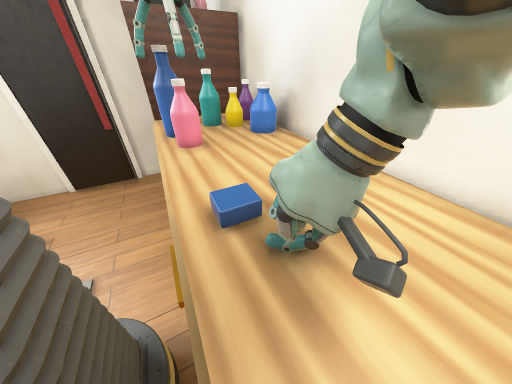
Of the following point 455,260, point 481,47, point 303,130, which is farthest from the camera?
point 303,130

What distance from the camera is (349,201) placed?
14.8 cm

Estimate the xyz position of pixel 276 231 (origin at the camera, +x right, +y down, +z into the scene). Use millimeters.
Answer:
(31, 60, 283)

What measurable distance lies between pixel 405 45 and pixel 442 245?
0.30 metres

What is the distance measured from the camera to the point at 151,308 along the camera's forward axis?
1037 millimetres

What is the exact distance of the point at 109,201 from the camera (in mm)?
1866

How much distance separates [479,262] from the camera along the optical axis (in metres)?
0.24

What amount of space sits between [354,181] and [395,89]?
0.206ft

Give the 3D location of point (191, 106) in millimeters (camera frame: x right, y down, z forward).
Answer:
(-183, -243, 533)

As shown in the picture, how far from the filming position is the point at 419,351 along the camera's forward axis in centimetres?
16.3

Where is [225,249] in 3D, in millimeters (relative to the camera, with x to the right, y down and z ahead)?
(-42, 78, 256)

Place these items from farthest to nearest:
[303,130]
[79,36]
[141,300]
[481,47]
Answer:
[79,36], [141,300], [303,130], [481,47]

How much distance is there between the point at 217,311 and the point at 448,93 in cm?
24.0

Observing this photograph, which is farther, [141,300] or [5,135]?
[5,135]

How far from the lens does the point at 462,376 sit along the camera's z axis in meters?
0.15

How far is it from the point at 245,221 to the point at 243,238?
0.118ft

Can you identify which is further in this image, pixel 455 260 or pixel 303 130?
pixel 303 130

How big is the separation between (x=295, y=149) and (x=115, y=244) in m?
1.54

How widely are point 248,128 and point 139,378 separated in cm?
93.9

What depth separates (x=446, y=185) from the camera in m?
0.34

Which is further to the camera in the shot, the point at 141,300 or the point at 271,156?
the point at 141,300

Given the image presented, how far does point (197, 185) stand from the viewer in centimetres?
39.4

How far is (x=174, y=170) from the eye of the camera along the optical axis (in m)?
0.45
